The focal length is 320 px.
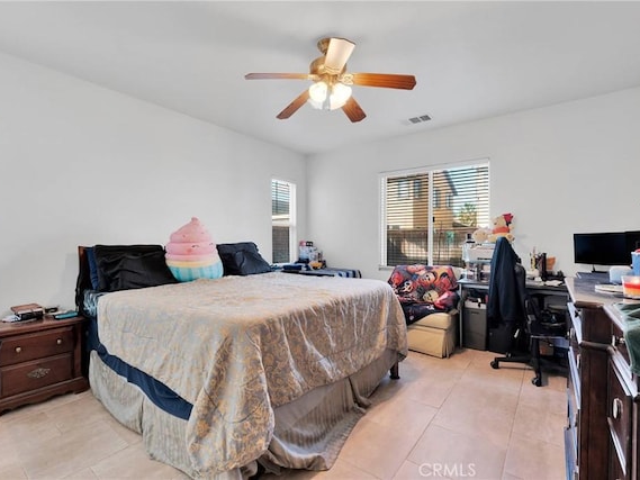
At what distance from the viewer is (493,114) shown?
12.6 feet

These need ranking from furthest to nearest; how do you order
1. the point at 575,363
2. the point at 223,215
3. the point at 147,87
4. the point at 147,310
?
1. the point at 223,215
2. the point at 147,87
3. the point at 147,310
4. the point at 575,363

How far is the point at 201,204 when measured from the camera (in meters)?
3.94

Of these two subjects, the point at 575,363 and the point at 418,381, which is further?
the point at 418,381

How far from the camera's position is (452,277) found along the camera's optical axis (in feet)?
12.9

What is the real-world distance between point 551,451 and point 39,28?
4.29 metres

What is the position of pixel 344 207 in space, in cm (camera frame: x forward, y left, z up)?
(523, -40, 53)

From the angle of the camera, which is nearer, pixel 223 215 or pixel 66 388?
pixel 66 388

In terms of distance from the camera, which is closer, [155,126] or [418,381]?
[418,381]

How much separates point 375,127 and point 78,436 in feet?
13.8

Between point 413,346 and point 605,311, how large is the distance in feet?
8.58

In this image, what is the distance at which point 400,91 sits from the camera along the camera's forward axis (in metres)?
3.19

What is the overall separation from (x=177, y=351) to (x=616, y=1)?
3.31 m

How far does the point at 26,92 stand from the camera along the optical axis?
2.58m

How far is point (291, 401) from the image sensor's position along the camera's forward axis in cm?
171

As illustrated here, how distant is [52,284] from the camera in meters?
2.71

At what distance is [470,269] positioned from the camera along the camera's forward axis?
399cm

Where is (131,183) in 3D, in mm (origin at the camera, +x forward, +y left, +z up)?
(3272, 1981, 590)

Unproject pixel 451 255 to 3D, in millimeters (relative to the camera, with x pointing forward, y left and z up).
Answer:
(4380, -1765, -211)

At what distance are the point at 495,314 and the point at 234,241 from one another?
3.17 m

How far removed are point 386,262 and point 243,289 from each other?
2.95 metres

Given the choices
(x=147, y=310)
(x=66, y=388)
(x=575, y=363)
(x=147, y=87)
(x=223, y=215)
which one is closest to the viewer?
(x=575, y=363)

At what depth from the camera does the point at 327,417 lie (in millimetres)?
2029
